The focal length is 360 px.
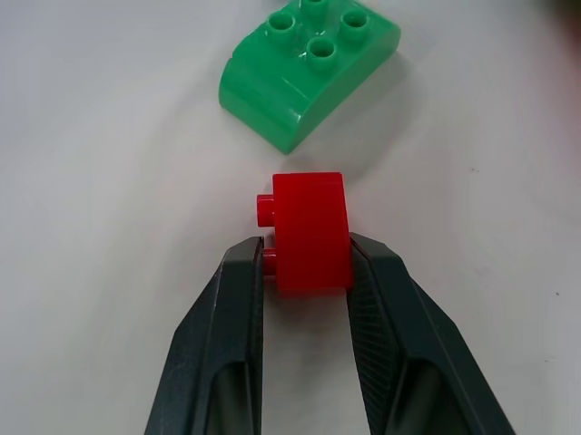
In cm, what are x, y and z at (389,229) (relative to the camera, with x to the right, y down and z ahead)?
(3.3, 0.4, 11.3)

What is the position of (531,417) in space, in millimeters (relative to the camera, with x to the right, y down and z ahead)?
(67, 55, 97)

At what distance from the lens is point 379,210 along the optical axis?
116mm

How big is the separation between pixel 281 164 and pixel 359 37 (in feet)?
0.154

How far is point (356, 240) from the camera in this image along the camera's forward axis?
8.8 cm

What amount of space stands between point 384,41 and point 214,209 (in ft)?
0.264

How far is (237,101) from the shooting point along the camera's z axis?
118 mm

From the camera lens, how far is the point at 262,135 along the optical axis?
12.3 centimetres

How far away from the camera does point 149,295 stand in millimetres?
109

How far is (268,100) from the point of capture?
0.111m

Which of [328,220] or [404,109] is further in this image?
[404,109]

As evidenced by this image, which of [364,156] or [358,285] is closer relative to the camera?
[358,285]

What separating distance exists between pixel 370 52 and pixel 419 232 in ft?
0.201

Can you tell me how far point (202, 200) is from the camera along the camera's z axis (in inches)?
4.71

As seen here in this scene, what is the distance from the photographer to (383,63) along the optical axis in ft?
0.445

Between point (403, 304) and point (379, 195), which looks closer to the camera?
point (403, 304)

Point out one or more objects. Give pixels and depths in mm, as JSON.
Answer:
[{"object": "small red block", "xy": [310, 232], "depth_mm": 89}]

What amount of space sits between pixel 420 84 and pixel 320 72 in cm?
4.6
